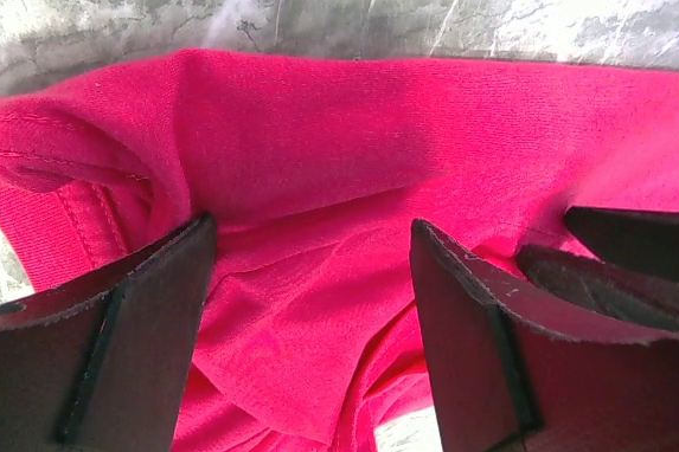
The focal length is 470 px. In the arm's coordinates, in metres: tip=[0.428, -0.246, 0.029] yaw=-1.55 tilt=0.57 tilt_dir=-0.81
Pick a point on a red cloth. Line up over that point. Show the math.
Red cloth: pixel (313, 157)
Going straight down, the gripper lands at: (307, 222)
Offset right in the picture: about 0.002 m
Offset up in the picture: about 0.023 m
Picture right, in the arm's axes = (cos(yaw), sin(yaw)) = (cos(-1.55), sin(-1.55)) = (0.021, -1.000)
Picture up, in the arm's axes = (-sin(yaw), cos(yaw)) = (1.000, 0.021)
Move = offset right * picture right + offset up * picture up = 0.002 * (0.021, -1.000) + 0.023 * (1.000, 0.021) = (0.023, -0.002) m
Target = tip + move = (0.428, -0.246) + (0.023, -0.002) = (0.451, -0.248) m
Distance to move = sqrt(0.023^2 + (-0.002)^2) = 0.023 m
Lined up already (within 0.02 m)? 0.023 >= 0.02, so no
